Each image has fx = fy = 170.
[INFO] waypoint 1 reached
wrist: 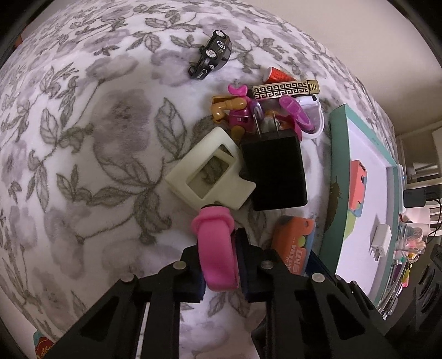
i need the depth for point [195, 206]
10.5 cm

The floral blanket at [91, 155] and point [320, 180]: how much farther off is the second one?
5.5 cm

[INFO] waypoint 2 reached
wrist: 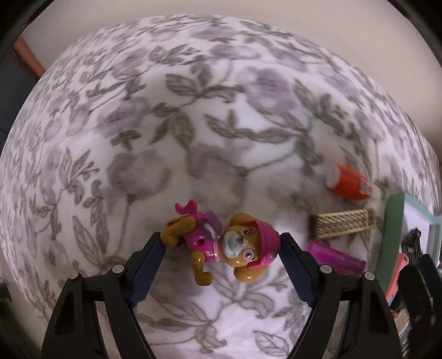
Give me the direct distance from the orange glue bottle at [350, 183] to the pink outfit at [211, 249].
12.8 cm

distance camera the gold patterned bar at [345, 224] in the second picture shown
11.5 cm

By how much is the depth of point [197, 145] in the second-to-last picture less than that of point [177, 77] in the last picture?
5.6 cm

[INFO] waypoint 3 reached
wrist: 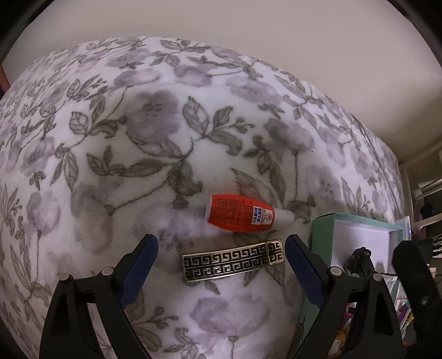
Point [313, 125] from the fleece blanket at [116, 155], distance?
23.9 cm

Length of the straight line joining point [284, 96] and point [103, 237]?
26.9 cm

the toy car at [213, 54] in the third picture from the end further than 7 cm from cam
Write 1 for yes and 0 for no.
1

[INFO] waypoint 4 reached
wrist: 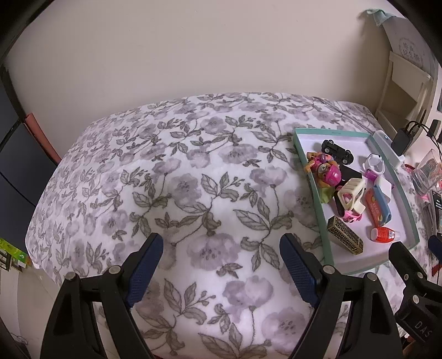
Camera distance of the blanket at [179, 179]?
32.1 cm

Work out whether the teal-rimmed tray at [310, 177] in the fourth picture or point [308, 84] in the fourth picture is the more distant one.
Point [308, 84] in the fourth picture

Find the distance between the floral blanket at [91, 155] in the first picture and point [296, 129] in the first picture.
16.5 cm

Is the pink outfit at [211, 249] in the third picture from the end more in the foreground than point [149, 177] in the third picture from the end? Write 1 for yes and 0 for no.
1

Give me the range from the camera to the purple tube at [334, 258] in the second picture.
11.5 cm

